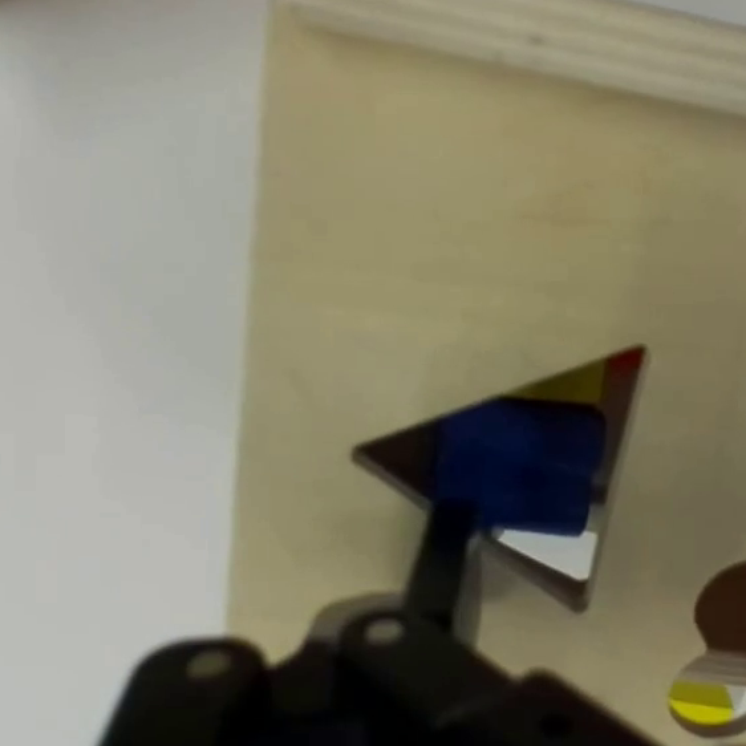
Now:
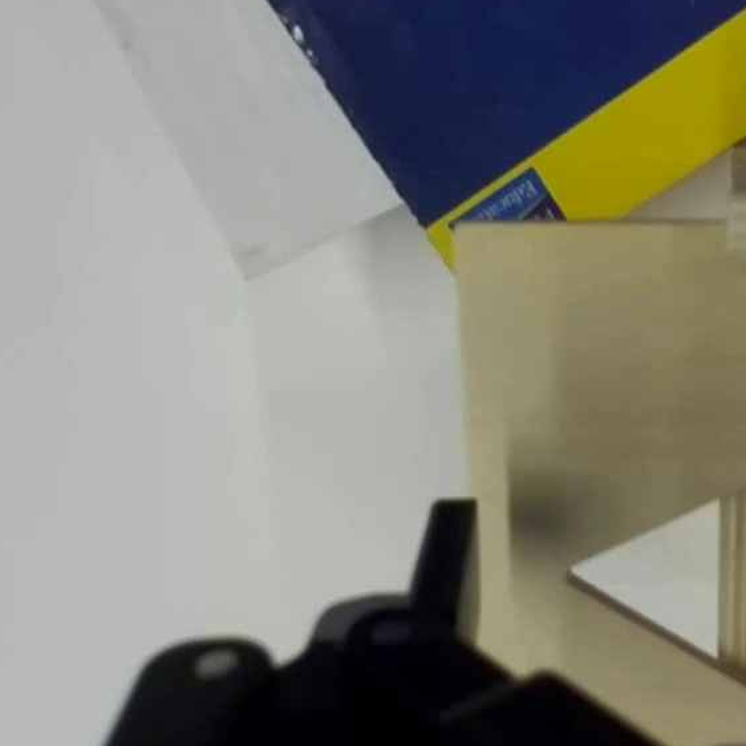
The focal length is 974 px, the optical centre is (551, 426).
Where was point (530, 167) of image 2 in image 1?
out of view
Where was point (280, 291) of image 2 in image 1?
out of view
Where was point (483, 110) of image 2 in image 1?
out of view
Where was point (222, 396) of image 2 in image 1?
out of view
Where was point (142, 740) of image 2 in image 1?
on the gripper
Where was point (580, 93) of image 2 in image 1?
out of view
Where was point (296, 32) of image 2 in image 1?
out of view
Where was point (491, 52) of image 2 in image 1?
out of view
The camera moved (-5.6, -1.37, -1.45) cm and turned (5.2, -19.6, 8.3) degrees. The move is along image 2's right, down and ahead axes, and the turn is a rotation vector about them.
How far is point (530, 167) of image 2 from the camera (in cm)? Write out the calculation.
Match in image 1: out of view, so can't triangulate
Estimated depth ≈ 23.8 cm
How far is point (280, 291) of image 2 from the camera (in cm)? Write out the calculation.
Match in image 1: out of view, so can't triangulate
Estimated depth ≈ 30.3 cm
